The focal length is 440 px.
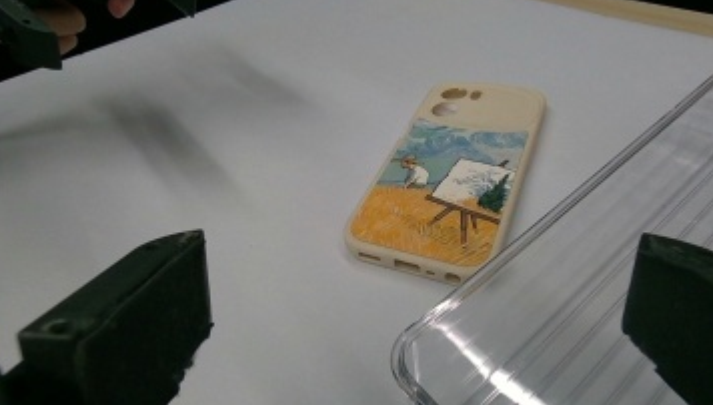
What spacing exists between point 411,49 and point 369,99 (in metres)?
0.083

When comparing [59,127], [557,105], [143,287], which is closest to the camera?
[143,287]

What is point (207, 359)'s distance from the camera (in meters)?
0.201

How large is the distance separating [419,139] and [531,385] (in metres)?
0.158

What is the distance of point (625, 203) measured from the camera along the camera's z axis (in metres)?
0.220

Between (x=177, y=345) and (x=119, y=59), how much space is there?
1.666ft

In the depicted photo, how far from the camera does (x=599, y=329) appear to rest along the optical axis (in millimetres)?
176

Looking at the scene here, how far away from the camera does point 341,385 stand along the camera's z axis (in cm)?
18.0

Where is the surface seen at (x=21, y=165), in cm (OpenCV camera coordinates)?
(-26.9, -3.0, 35.7)

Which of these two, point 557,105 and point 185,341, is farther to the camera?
point 557,105

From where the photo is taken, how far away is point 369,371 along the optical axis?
183 millimetres

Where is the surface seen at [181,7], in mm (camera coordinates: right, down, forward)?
(-114, -128, 290)

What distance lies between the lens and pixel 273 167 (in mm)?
297

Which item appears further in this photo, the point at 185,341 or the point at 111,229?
the point at 111,229

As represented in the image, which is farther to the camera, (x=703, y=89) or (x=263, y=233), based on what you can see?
(x=263, y=233)

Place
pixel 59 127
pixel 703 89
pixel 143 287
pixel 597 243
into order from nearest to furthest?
pixel 143 287, pixel 703 89, pixel 597 243, pixel 59 127

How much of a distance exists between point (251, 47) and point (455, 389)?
1.276ft

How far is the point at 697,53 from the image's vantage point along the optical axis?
30.3 centimetres

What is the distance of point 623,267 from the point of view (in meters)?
0.194

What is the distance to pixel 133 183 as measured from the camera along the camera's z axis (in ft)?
1.025

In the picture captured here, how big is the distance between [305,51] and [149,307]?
38.5cm

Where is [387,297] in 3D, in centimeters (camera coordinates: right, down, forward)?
(1.5, 4.5, 20.7)

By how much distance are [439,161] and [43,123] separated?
0.368 meters
